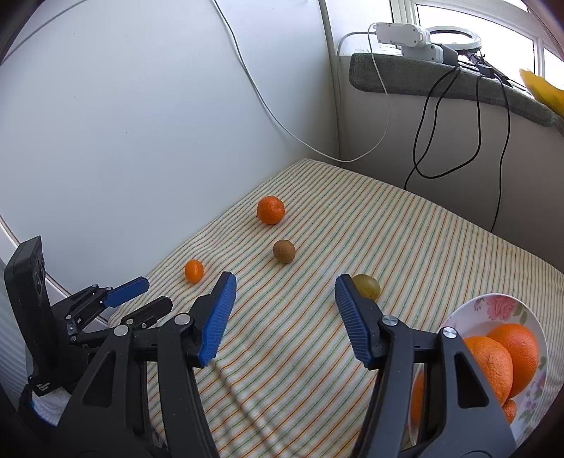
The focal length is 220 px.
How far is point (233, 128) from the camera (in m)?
0.291
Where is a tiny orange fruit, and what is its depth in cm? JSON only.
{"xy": [192, 269], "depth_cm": 24.0}
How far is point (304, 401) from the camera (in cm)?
13.3
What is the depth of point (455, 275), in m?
0.180
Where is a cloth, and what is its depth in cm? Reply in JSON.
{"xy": [284, 388], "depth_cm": 14.5}
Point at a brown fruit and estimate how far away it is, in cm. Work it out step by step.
Position in the image: (284, 252)
Edges: (284, 239), (284, 263)
Size in pixels = 263 - 239 = 24 px
True size ≈ 2.7 cm
Distance = focal length × true size / size in pixels = 220 × 2.7 / 24 = 24.8 cm
